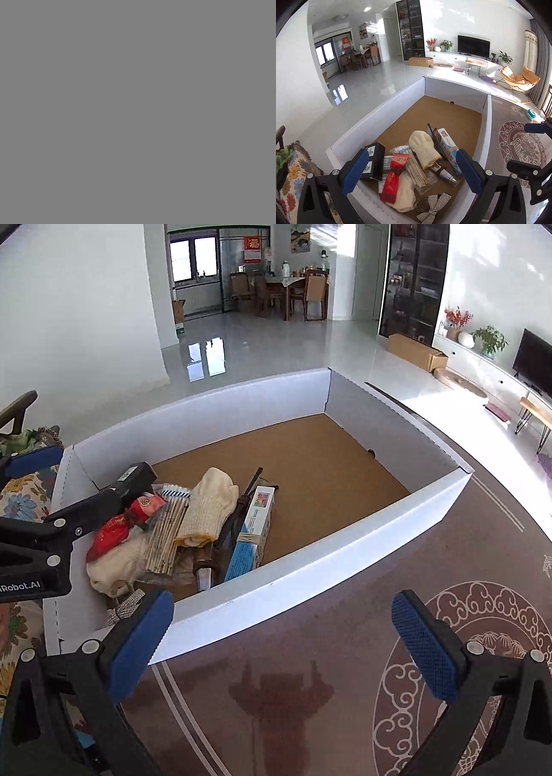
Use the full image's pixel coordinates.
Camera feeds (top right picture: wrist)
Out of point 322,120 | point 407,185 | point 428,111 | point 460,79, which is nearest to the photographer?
point 407,185

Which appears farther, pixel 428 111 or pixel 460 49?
pixel 460 49

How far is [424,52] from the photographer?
2642 millimetres

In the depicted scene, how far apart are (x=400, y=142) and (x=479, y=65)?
8.513 feet

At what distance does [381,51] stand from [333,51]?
2.475m

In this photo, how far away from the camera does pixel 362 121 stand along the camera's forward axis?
285 mm

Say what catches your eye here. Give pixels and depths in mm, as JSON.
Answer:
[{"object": "white box", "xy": [452, 86], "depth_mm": 415}, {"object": "rhinestone bow", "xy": [435, 207], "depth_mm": 157}, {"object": "long blue-and-white carton", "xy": [448, 148], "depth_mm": 249}, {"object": "hard black carton", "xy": [374, 161], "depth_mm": 258}, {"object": "soft knitted glove", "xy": [424, 148], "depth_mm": 281}, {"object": "slick red packet", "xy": [392, 179], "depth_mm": 215}]

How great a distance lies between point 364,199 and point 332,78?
201.56 inches

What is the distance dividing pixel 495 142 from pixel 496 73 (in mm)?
2733

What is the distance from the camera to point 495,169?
8.30 inches

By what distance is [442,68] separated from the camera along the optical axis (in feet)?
7.698

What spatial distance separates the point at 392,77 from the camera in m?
2.316

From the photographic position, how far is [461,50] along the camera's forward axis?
7.076ft

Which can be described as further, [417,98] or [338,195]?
[417,98]

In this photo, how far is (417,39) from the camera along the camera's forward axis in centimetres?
248.9

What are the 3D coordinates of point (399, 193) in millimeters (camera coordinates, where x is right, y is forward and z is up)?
(-25, 195, -163)

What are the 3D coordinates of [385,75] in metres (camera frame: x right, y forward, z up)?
(-0.657, 2.510, 1.139)

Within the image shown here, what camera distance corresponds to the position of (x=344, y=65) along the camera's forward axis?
12.060ft
